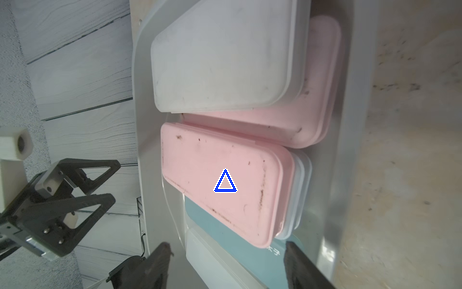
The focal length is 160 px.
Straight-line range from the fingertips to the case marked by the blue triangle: 8cm.
